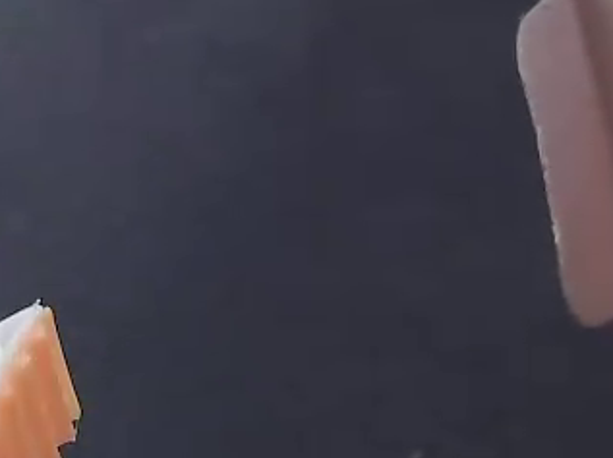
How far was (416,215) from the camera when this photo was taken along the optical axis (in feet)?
1.711

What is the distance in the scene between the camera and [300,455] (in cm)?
44.1

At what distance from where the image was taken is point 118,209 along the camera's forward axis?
573 millimetres

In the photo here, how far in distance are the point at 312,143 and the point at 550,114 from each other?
30.2cm

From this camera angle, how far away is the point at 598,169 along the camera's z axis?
30.6 cm

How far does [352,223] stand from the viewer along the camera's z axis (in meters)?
0.529

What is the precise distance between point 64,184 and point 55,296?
0.085 meters

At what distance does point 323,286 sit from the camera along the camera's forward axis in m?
0.503

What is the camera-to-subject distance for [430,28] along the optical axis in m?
0.625

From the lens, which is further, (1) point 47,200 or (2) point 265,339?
(1) point 47,200

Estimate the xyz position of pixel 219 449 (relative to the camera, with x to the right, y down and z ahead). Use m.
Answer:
(-0.040, 0.096, 0.452)

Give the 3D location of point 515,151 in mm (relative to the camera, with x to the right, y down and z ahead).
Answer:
(106, -39, 537)

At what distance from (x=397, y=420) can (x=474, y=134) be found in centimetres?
17.8

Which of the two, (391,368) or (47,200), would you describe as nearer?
(391,368)

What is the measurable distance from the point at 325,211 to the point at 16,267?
6.91 inches

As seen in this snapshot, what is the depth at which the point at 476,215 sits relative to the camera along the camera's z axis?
512 mm

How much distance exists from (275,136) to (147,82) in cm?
11.2

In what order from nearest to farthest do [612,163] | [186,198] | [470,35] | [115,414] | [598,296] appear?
[598,296]
[612,163]
[115,414]
[186,198]
[470,35]

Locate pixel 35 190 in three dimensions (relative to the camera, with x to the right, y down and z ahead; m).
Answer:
(-0.161, -0.020, 0.603)

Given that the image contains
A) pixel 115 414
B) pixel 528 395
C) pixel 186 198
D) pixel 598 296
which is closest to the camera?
pixel 598 296

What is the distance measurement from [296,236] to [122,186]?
0.117 metres

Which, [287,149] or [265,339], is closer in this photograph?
[265,339]

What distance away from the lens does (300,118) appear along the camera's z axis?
592mm
